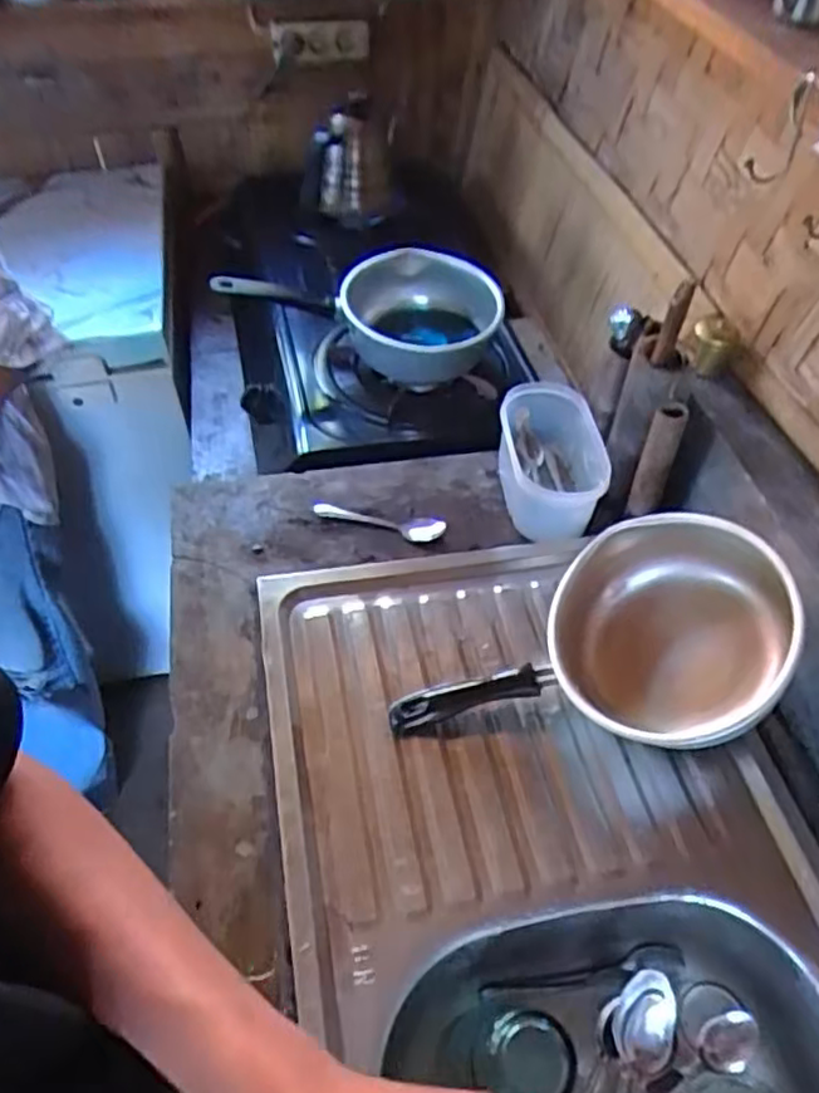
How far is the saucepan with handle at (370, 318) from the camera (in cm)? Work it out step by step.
Endpoints: (219, 276), (436, 386)
Actual size ≈ 31.8 cm
Apparent size = sqrt((436 - 219)^2 + (386 - 276)^2) = 243 px
Focal length ≈ 760 px
Depth = focal length * actual size / apparent size = 760 * 31.8 / 243 = 99.5 cm
